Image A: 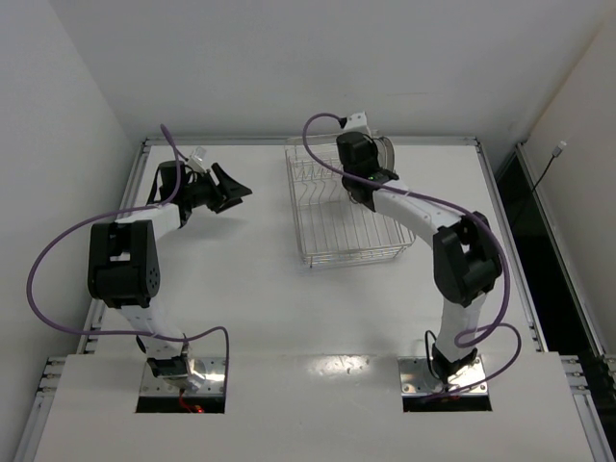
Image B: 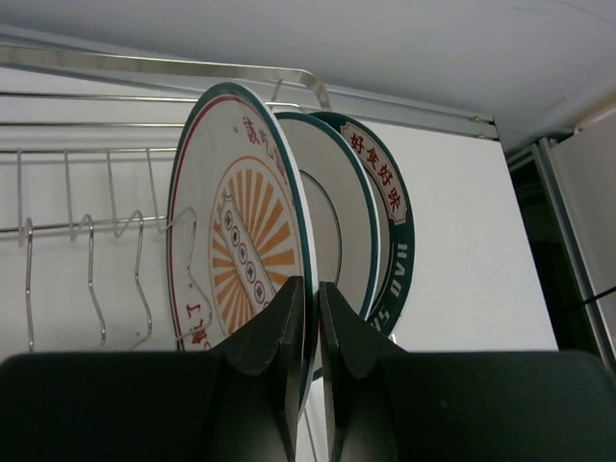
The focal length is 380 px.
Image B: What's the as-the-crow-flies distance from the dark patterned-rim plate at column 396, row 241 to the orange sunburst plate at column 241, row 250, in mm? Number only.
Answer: 88
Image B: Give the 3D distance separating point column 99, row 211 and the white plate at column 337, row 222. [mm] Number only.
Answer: 210
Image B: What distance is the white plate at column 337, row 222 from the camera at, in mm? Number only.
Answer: 228
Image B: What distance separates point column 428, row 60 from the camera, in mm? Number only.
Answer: 473
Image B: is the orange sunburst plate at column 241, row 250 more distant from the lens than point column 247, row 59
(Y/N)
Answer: N.
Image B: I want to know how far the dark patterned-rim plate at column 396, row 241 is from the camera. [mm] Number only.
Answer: 218
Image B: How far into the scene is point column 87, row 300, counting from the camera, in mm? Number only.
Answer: 287
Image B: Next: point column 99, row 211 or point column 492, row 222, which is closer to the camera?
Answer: point column 99, row 211
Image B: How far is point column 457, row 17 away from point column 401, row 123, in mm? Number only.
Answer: 131
